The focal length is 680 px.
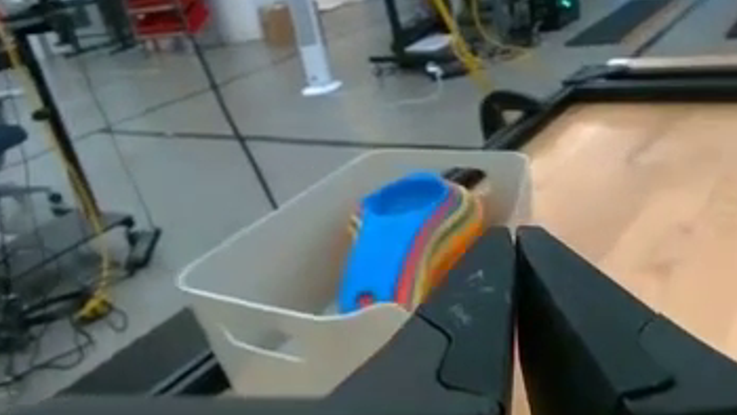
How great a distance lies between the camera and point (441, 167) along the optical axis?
0.48 meters

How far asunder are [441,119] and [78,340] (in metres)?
1.93

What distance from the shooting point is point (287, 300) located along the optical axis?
44.4 cm

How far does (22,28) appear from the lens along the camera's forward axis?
258.4 cm

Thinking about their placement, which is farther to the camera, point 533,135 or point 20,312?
point 20,312

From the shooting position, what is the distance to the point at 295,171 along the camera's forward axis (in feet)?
10.73

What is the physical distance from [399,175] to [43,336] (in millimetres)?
2193

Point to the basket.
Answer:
(281, 300)

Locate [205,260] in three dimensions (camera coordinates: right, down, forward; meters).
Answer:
(-0.089, 0.028, 0.397)

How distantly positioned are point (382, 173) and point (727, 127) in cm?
33.6

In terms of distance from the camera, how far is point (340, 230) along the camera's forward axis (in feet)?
1.56

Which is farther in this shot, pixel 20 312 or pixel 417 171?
pixel 20 312

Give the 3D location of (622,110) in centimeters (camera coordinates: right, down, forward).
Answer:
(27.1, -10.3, 69.5)

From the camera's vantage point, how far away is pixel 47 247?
112.07 inches

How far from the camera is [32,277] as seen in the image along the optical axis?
105.86 inches

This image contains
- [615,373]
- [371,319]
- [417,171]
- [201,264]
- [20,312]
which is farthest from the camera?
[20,312]

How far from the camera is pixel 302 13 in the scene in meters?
4.59

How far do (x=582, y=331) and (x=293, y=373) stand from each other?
0.968 feet
